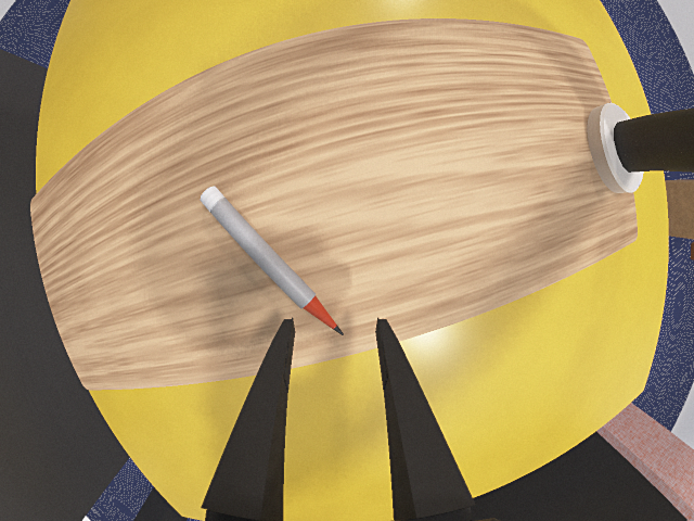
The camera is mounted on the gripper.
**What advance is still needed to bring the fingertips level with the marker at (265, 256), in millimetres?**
Something like 41 millimetres.

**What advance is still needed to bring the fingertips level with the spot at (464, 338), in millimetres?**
Something like 22 millimetres.

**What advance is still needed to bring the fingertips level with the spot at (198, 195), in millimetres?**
Something like 72 millimetres.

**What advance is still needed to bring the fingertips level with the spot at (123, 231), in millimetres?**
Something like 63 millimetres.

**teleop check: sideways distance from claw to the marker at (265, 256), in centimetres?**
Around 4 centimetres left.

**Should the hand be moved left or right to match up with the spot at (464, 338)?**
Right, that's it.

